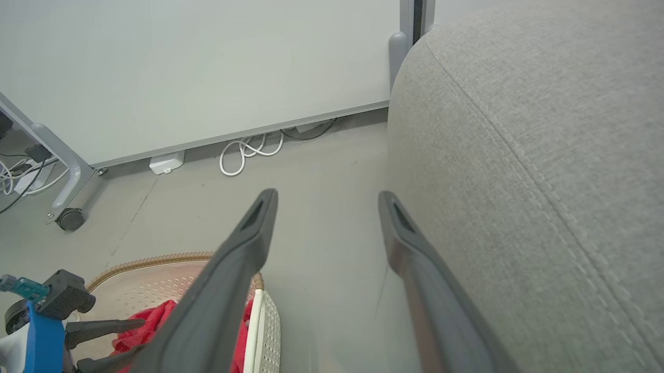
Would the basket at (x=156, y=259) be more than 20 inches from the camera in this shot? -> no
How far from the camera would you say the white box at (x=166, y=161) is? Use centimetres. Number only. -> 75.9
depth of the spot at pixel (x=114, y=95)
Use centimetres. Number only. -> 59.3
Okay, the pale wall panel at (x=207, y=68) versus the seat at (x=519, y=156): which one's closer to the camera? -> seat
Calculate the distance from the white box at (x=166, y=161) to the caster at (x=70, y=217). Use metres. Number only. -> 0.283
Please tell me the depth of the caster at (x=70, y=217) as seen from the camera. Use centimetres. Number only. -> 65.7
